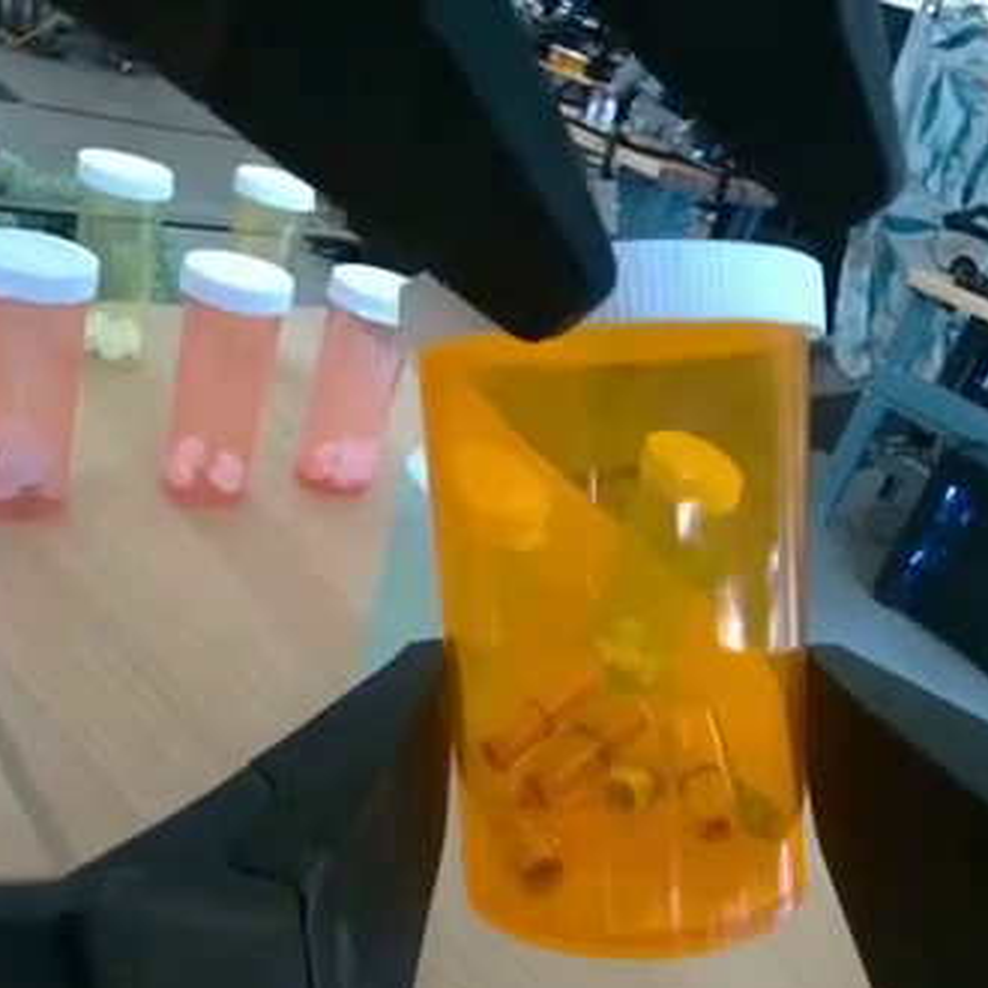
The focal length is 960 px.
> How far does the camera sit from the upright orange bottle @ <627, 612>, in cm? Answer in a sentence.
Looking through the camera, the upright orange bottle @ <627, 612> is about 9.4 cm away.
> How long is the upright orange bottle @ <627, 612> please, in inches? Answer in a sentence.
The true length of the upright orange bottle @ <627, 612>, not its pixel size, is 2.5 in.
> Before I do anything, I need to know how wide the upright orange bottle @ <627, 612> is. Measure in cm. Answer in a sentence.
The span of the upright orange bottle @ <627, 612> from edge to edge is 3.6 cm.
